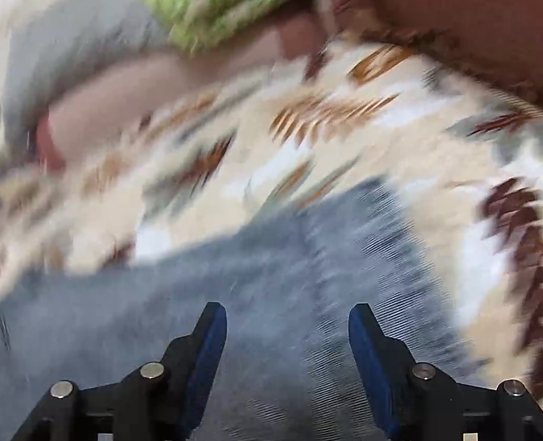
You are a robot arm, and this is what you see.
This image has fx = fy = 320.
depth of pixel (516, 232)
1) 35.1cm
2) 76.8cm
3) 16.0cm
3) 16.0cm
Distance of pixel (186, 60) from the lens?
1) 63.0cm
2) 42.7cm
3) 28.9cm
1) 63.0cm
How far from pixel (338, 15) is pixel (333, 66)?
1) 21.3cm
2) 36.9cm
1) 21.3cm
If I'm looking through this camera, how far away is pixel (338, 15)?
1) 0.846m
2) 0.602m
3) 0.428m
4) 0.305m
2) 0.602m
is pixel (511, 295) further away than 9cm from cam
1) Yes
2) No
1) Yes
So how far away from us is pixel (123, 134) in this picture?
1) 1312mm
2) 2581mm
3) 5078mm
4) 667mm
4) 667mm
